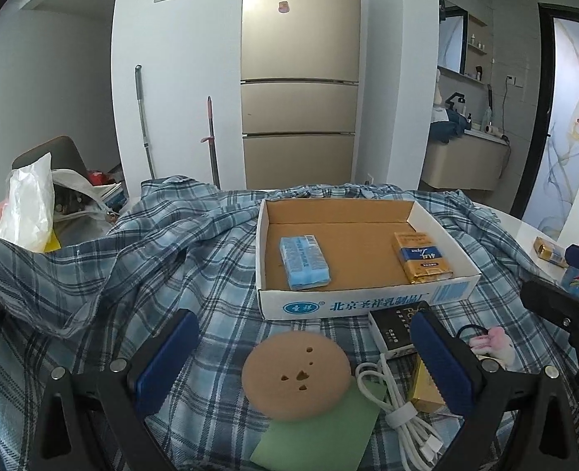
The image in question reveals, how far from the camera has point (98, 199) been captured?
12.51 inches

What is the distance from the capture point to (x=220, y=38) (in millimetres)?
1144

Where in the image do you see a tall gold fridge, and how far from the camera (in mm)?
[299,78], 941 mm

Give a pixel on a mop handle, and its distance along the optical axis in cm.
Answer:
(139, 85), 120.5 cm

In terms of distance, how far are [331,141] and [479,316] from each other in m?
1.041

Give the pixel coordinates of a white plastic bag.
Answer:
(30,206)

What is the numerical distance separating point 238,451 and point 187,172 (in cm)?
170.7

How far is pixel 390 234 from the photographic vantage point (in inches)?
14.06

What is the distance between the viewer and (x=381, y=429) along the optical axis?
5.41 inches

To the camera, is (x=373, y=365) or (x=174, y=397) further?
(x=373, y=365)

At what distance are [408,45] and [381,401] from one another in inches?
56.65

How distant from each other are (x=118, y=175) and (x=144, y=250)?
11.488ft

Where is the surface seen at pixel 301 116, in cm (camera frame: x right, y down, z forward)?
(4.8, -52.5, 103.9)

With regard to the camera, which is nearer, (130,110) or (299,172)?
(299,172)

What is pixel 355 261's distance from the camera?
0.996ft

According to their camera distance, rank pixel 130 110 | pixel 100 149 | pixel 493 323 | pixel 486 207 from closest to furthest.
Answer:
pixel 493 323, pixel 486 207, pixel 130 110, pixel 100 149

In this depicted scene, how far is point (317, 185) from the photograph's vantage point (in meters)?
0.456

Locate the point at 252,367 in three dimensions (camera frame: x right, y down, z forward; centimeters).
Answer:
(-2.9, 9.9, 17.2)

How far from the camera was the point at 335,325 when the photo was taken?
227 millimetres

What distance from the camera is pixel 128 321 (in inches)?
7.93
